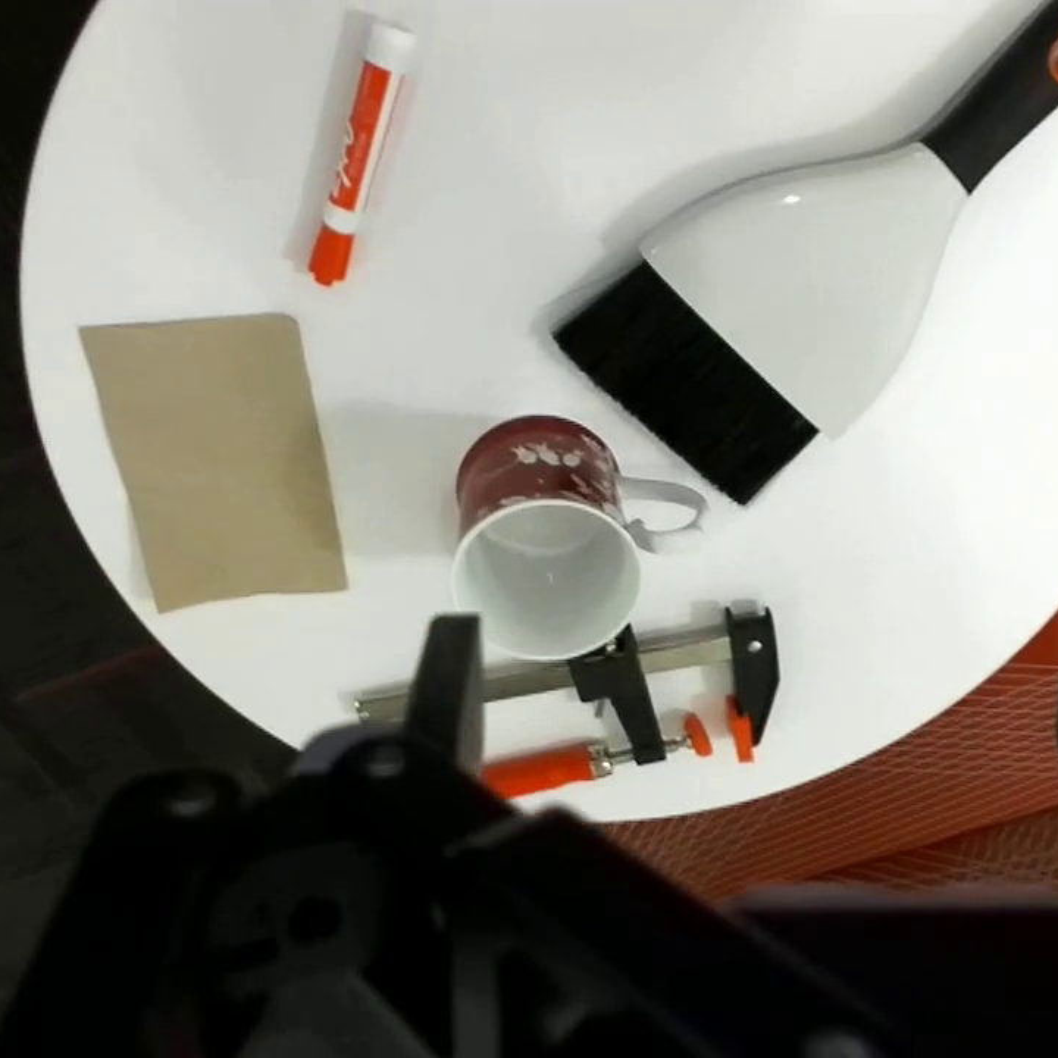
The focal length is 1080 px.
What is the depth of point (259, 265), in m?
0.522
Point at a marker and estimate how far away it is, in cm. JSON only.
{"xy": [346, 203], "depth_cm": 49.6}
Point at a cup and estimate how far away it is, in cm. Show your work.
Pixel: (548, 570)
Opposite edges: (497, 645), (608, 450)
Apparent size = √((608 − 497)² + (645 − 450)²) = 224 px
Real size ≈ 11.7 cm
Depth = focal length × real size ÷ apparent size = 1080 × 11.7 ÷ 224 = 56.4 cm
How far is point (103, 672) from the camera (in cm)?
154.1
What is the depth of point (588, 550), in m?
0.566
